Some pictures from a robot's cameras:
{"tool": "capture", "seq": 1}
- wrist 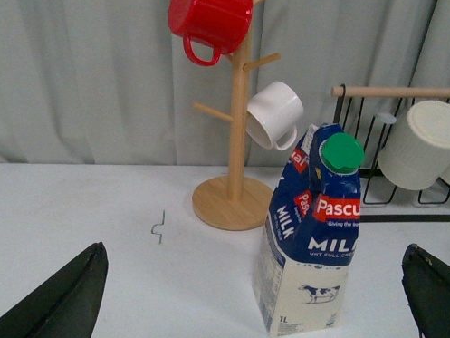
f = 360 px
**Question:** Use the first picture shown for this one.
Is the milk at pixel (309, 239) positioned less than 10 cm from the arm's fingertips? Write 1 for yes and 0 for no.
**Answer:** 0

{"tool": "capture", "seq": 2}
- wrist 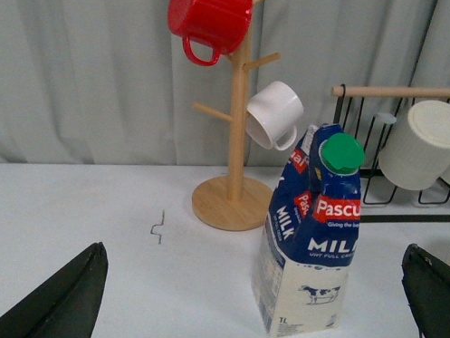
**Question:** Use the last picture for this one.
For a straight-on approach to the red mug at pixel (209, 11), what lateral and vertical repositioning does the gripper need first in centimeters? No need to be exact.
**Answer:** left: 1 cm; up: 3 cm

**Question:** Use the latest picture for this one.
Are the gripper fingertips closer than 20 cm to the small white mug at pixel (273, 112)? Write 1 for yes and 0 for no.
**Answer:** 0

